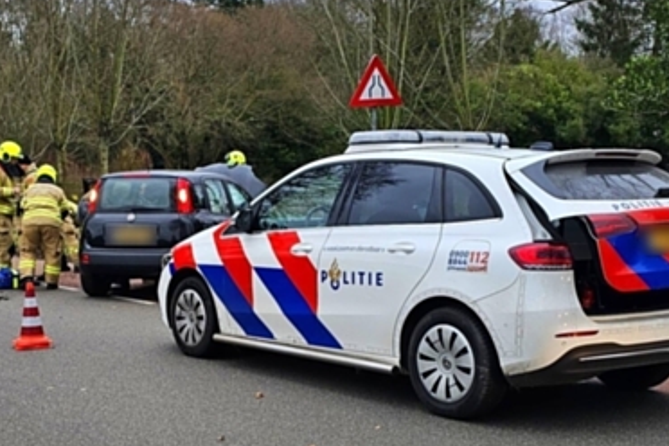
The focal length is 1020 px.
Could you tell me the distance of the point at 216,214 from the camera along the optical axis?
1211cm

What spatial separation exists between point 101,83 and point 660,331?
20449 mm

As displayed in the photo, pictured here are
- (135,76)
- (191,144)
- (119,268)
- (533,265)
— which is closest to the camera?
(533,265)

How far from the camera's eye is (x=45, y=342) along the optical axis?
8780mm

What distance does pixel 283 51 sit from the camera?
3976 centimetres

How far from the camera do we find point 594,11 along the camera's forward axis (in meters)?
49.3

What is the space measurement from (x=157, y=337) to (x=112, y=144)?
18.4 m

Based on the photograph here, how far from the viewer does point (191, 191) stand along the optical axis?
11863mm

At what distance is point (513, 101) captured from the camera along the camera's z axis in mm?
33404

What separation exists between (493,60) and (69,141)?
10126 millimetres

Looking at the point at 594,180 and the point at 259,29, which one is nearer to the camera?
the point at 594,180

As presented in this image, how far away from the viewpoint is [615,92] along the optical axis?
77.8 feet

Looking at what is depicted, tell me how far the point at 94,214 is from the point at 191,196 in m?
1.25

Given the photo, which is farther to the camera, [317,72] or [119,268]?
[317,72]

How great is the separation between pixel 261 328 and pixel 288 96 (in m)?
31.5

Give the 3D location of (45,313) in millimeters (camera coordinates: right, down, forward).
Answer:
(-3172, 996, 10913)

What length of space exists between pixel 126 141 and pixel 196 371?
2572 cm

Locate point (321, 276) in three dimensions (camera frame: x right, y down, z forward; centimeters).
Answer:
(-10, 37, 708)

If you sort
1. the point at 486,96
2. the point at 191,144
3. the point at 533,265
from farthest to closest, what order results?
the point at 191,144 > the point at 486,96 > the point at 533,265

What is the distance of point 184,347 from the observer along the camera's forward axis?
8423 mm

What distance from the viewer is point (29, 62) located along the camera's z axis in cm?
2390

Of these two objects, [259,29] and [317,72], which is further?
[259,29]

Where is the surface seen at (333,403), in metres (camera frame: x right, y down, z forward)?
(-0.01, 1.21, 6.77)
